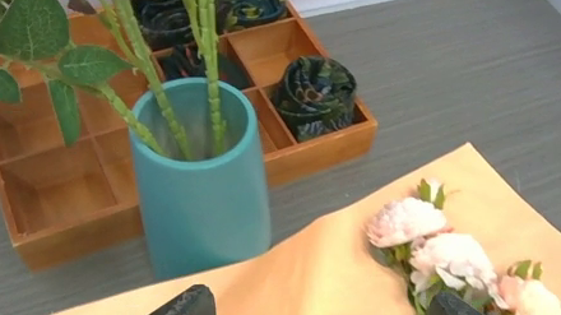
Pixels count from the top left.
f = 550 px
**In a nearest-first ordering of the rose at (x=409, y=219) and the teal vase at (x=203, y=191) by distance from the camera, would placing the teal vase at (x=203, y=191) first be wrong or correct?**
Correct.

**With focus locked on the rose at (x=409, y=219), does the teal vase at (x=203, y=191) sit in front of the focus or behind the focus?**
In front of the focus.

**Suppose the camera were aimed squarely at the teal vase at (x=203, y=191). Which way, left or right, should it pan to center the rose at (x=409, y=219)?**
Right.

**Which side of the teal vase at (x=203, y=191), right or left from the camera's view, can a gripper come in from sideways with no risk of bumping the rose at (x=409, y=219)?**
Left.

